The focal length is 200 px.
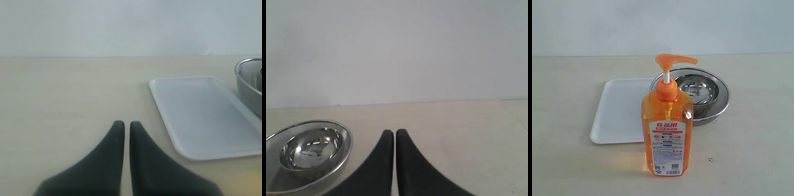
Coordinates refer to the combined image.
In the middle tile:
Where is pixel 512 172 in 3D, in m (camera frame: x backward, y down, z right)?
(-0.446, 0.184, 0.255)

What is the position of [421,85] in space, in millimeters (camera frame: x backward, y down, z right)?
(-712, -15, 88)

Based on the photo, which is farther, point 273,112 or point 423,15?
point 273,112

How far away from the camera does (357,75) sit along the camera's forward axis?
69.4 centimetres

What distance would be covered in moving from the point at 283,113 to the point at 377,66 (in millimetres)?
381

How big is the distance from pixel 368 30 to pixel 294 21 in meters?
0.220

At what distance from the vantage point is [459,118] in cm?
64.4

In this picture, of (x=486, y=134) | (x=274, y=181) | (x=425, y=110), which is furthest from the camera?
(x=425, y=110)

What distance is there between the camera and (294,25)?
2.030ft

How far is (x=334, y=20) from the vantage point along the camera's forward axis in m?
0.609

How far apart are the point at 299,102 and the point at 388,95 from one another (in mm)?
328

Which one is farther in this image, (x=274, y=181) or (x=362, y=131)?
(x=362, y=131)

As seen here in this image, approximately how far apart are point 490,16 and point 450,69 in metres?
0.192

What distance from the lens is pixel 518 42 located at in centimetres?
63.7

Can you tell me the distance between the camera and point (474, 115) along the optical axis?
65.9 cm

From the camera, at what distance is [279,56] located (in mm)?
665

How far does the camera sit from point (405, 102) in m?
0.750

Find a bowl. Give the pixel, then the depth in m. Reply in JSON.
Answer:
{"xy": [306, 151], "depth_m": 0.476}
